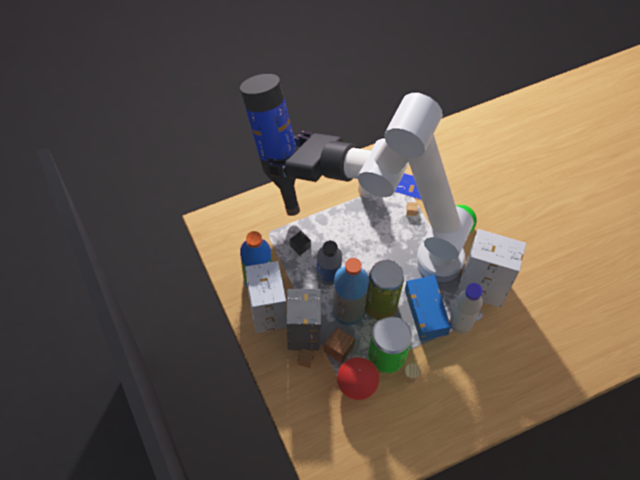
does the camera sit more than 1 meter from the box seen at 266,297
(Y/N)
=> Y
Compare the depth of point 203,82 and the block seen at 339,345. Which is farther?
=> Point 203,82, by depth.
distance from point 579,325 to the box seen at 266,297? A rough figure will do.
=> About 0.6 meters apart.
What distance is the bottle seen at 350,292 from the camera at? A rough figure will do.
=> That's 1.6 meters.
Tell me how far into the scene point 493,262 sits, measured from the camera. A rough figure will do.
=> I'd say 1.6 meters.
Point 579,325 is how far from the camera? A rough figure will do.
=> The camera is 1.7 meters from point 579,325.
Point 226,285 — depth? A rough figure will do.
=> I'd say 1.7 meters.
